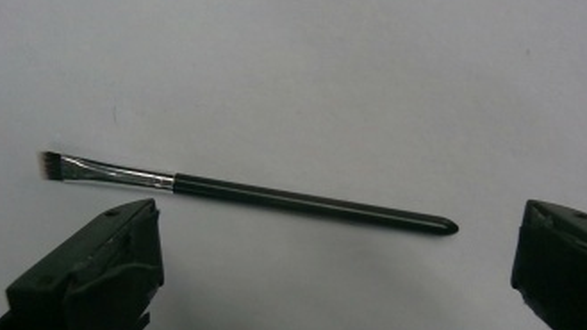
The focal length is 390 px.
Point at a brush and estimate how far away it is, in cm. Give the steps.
Position in the image: (66, 168)
Opposite edges: (44, 164), (453, 223)
Span in pixels = √((453 - 44)² + (223 - 164)²) = 413 px
Physical span ≈ 14.9 cm
Distance from the camera = focal length × physical span / span in pixels = 390 × 14.9 / 413 = 14.1 cm
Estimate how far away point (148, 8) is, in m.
0.148
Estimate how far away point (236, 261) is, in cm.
14.1
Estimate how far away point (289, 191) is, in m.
0.144
